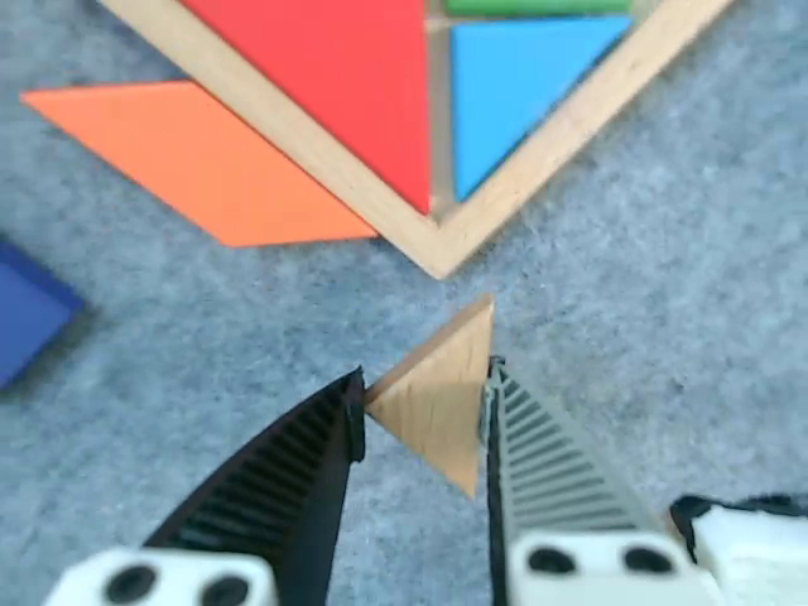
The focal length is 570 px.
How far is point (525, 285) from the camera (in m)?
0.142
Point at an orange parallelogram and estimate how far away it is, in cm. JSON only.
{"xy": [202, 159], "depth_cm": 11.8}
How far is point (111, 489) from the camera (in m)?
0.170
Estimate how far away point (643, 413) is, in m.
0.161
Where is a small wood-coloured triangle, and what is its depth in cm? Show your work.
Position in the image: (437, 404)
Edges: (373, 385), (481, 395)
Apparent size = sqrt((481 - 373)^2 + (395 - 385)^2) = 108 px
Physical size: about 2.4 cm
Distance from the camera = focal length * physical size / apparent size = 570 * 2.4 / 108 = 12.7 cm
